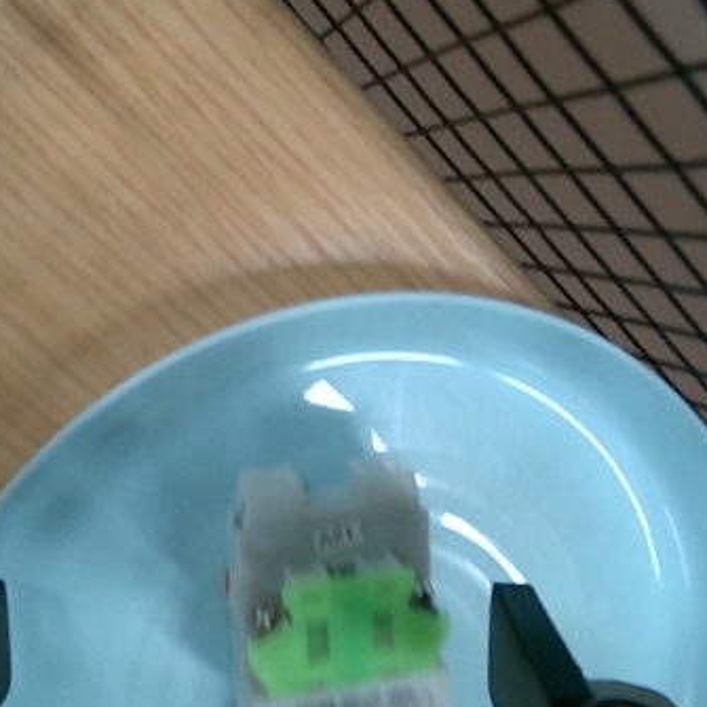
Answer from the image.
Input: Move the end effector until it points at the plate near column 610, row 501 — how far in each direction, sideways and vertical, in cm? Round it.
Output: Right 8 cm and up 2 cm
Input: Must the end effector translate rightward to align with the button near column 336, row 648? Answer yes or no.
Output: Yes
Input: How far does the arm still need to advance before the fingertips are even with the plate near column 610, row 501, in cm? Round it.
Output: 2 cm
